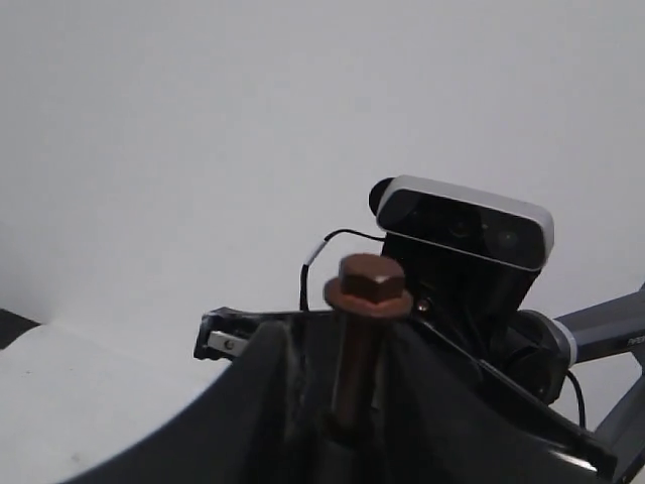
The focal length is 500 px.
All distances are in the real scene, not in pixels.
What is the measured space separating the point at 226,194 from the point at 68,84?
240 mm

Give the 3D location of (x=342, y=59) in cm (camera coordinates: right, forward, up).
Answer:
(2.1, 56.9, 18.3)

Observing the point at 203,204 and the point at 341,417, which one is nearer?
the point at 341,417

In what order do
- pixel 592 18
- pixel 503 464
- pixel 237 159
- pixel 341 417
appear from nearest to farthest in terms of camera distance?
pixel 503 464, pixel 341 417, pixel 592 18, pixel 237 159

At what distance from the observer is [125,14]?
1.953ft

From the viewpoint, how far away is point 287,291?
26.20 inches

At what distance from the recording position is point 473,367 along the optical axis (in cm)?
16.6

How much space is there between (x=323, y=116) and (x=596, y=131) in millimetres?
301

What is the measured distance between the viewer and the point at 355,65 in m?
0.57

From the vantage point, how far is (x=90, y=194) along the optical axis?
0.67 m

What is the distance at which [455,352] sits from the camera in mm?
167

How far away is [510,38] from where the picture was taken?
533mm

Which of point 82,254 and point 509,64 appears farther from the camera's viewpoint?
point 82,254

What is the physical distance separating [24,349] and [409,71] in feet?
2.10

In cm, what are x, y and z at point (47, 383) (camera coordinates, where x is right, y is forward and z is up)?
(-36.0, 65.8, -21.3)

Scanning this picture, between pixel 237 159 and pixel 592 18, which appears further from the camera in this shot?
pixel 237 159

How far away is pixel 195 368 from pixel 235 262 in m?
0.18

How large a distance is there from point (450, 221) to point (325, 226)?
431 mm

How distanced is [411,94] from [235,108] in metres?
0.21

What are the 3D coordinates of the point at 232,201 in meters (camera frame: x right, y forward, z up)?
(-0.118, 0.643, 0.025)

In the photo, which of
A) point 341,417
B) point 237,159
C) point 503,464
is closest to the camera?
point 503,464

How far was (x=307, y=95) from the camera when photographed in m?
0.59

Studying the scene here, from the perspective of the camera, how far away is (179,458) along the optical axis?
65 mm
